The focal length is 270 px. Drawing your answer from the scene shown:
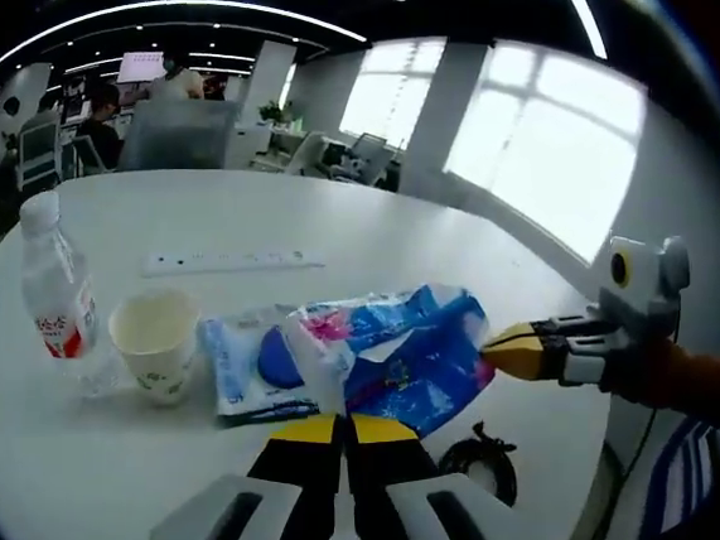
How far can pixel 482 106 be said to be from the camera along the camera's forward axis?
2.106 m

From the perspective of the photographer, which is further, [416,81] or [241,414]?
[416,81]

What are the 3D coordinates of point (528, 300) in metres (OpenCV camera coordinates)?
(0.404, 0.068, 0.545)

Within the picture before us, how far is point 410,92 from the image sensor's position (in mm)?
2765

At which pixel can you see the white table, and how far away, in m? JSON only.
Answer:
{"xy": [381, 239], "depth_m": 0.552}

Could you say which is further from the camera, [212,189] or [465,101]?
[465,101]

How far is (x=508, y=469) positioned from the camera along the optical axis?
19.3 centimetres

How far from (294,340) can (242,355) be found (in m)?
0.155

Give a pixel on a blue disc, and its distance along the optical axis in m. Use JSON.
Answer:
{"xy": [280, 363], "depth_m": 0.244}

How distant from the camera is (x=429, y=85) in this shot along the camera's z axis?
249.9 centimetres

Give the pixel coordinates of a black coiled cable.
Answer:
(484, 459)

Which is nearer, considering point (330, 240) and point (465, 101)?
point (330, 240)

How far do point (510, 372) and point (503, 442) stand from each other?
0.154 m

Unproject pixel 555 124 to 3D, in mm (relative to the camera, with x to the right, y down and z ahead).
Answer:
(1590, -1224, 1505)

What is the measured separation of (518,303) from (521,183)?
190.2cm

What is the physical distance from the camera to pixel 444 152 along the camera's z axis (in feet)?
8.113

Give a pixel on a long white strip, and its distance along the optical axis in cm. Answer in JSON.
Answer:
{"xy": [223, 260], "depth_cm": 35.9}

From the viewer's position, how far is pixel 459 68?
2131 millimetres

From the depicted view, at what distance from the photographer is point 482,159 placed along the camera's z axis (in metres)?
2.209

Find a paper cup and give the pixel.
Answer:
(154, 343)

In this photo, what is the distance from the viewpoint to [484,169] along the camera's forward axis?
2.194 meters

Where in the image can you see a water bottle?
(53, 293)

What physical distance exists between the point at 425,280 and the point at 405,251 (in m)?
0.095
